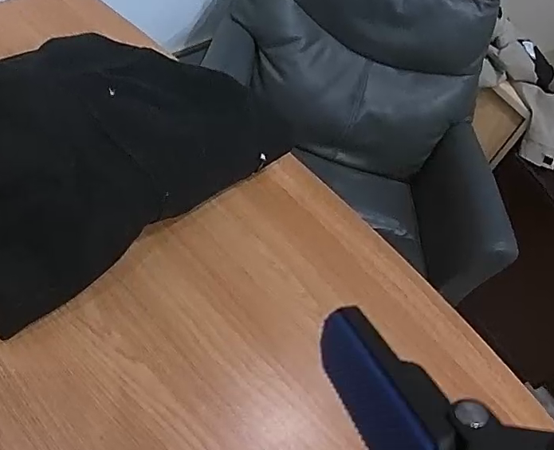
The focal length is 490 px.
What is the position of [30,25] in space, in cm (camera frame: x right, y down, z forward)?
(-39.5, -33.3, 69.2)

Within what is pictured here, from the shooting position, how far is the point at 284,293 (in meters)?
0.553

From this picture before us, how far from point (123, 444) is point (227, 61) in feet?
3.034

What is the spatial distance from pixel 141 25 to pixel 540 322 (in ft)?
5.037

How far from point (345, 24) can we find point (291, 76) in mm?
193

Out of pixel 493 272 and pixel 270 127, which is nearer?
pixel 270 127

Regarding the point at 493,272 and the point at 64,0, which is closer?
the point at 64,0

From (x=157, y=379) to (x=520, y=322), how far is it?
147.0 cm

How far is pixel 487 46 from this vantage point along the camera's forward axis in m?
1.203

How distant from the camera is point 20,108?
425 millimetres

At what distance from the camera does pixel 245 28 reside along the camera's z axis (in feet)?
3.819

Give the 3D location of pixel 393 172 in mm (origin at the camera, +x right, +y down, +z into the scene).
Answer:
(329, -138, 1350)

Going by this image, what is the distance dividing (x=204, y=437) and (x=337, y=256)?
0.280 metres

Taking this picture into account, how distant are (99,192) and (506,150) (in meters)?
1.329

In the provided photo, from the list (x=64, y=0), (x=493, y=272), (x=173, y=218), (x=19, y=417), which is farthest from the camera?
(x=493, y=272)

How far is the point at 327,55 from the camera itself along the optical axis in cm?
117.6

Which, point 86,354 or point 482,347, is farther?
point 482,347

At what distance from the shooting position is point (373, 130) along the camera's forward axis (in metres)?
1.256

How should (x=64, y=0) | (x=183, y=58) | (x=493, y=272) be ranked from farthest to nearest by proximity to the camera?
(x=183, y=58), (x=493, y=272), (x=64, y=0)

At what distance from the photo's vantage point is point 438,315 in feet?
2.049

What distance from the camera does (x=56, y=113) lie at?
1.481 ft

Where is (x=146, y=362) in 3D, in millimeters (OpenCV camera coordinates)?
(-118, 133, 446)

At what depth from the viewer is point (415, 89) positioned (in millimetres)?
1227
